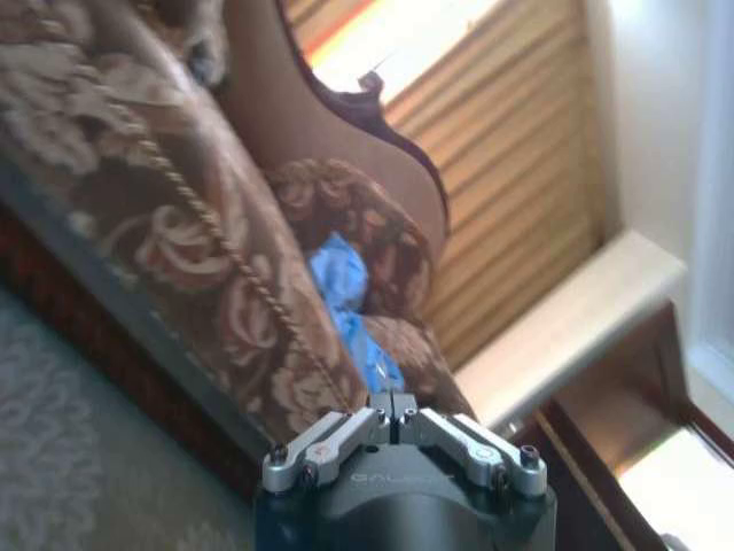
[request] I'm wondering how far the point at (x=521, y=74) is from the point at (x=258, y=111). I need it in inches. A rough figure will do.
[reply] 75
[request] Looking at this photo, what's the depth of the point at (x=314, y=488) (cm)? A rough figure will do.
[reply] 13
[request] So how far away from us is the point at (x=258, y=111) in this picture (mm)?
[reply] 1361
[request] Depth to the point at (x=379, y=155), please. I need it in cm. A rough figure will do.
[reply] 173
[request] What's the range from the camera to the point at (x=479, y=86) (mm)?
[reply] 2412
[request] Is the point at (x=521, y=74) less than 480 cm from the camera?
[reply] yes
